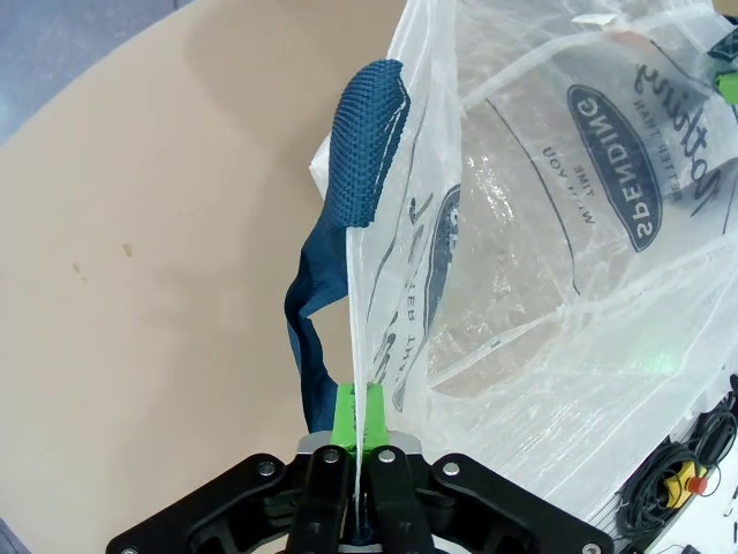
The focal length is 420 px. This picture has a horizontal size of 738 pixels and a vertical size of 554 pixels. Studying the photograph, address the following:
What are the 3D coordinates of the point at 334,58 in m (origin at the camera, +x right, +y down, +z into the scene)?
(-0.032, -0.216, 0.363)

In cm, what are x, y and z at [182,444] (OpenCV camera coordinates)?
(-17.8, 15.5, 35.3)

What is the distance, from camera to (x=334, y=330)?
0.377 m

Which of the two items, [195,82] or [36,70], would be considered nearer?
[195,82]

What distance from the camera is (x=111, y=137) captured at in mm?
325

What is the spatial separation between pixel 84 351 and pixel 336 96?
0.340 metres

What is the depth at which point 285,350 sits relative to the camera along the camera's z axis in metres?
0.369

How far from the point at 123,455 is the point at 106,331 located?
12.5cm

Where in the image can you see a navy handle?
(369, 139)

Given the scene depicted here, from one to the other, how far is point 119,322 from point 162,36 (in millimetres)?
281

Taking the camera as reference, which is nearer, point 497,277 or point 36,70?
point 497,277

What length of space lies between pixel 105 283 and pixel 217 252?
0.113 meters

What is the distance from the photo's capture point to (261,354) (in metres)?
0.365

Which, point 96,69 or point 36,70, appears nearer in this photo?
point 96,69

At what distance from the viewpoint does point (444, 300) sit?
0.396 m

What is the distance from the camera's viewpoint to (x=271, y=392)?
0.369 m

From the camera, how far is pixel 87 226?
32.5 centimetres

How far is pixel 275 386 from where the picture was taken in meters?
0.369
